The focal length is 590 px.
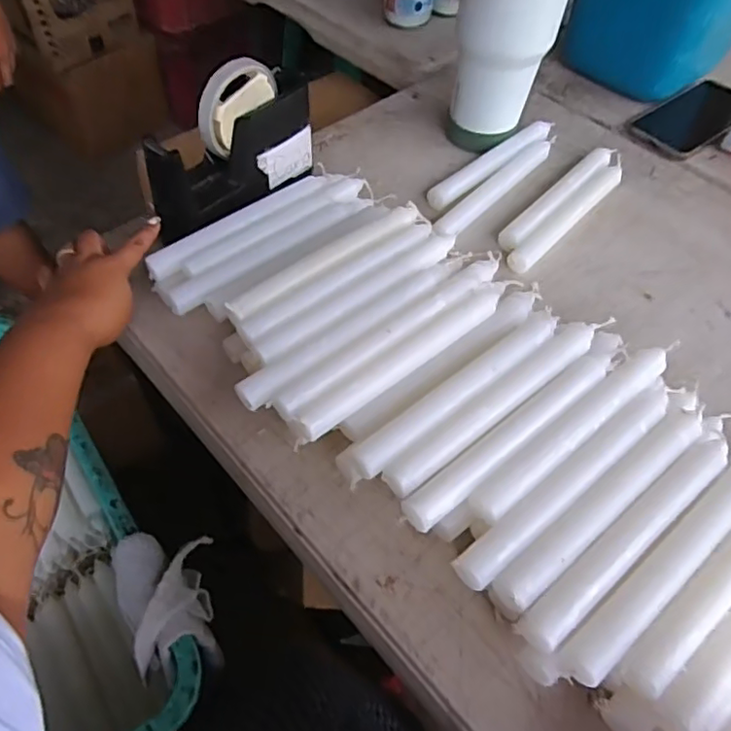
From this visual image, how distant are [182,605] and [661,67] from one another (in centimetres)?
78.0

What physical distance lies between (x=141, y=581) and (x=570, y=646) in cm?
36.8

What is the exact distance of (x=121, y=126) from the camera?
67.25 inches

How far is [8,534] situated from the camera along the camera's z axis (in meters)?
0.283

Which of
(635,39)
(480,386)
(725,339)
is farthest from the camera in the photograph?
(635,39)

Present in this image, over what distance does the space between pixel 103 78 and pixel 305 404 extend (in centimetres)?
164.6

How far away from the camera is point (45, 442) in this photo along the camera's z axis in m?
0.331

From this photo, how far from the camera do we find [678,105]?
2.692 ft

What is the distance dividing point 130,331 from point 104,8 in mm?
1493

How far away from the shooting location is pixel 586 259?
583 millimetres

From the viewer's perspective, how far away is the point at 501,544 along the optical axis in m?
0.352

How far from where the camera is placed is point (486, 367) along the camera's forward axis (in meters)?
0.428

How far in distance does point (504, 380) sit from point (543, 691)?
0.644 feet

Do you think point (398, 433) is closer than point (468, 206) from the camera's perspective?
Yes

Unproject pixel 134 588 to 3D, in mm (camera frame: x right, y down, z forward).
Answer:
(-211, 204, 514)

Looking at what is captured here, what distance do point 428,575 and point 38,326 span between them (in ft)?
1.022

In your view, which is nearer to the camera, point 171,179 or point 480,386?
point 480,386

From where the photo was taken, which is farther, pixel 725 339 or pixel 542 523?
pixel 725 339

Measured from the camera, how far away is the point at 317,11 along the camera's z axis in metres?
0.892

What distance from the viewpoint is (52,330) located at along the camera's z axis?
15.30 inches

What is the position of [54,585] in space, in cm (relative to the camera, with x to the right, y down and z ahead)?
(-37.9, 26.9, 67.9)

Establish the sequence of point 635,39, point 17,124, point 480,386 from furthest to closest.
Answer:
point 17,124 > point 635,39 > point 480,386

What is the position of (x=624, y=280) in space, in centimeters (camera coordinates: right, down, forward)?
(23.7, -7.7, 57.1)
